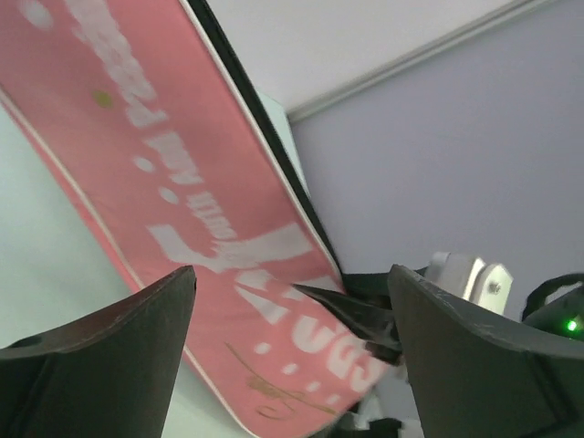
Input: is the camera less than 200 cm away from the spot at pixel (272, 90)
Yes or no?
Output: yes
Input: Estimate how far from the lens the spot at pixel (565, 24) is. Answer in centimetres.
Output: Somewhere near 77.8 cm.
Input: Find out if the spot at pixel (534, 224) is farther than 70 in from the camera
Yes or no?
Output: no
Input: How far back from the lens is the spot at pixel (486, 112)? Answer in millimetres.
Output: The spot at pixel (486, 112) sits about 845 mm away.
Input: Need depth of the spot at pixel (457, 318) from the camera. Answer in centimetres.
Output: It's 8.7 cm away.
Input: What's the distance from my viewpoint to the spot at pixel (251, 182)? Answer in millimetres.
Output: Around 262 mm.
